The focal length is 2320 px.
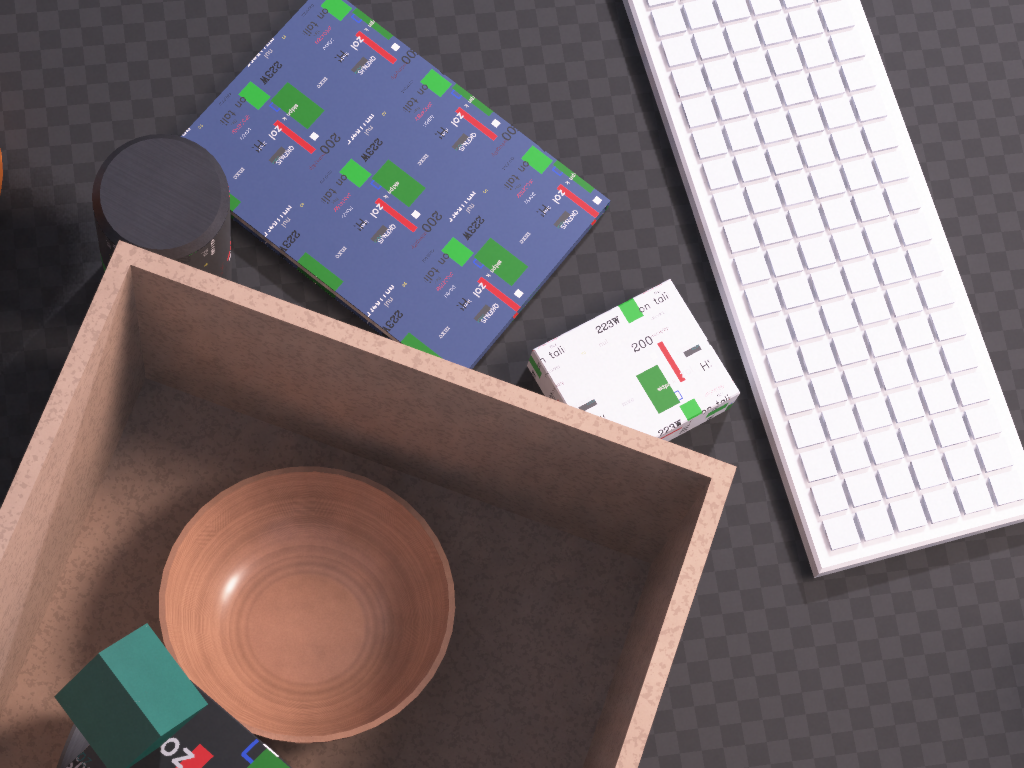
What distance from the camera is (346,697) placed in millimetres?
1154

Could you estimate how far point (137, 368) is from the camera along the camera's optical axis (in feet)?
3.857

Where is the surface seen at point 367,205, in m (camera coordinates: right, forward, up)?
(-0.078, 1.246, 0.096)

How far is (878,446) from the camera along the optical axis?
122.9cm

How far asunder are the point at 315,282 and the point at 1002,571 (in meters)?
0.397

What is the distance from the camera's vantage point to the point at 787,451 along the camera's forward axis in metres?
1.226

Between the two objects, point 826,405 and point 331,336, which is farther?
point 826,405

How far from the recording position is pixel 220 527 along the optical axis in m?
1.168

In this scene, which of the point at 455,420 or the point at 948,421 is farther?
the point at 948,421

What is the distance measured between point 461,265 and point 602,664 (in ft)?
0.741

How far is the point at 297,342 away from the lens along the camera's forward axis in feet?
3.528

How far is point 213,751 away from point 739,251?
1.336 feet

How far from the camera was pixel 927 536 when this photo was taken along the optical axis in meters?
1.220

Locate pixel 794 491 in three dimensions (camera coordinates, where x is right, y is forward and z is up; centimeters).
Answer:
(14.9, 122.1, -5.7)

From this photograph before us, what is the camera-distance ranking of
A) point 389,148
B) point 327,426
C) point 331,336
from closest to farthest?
1. point 331,336
2. point 327,426
3. point 389,148

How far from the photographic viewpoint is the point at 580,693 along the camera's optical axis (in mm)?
1186

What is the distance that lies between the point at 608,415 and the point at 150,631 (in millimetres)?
288
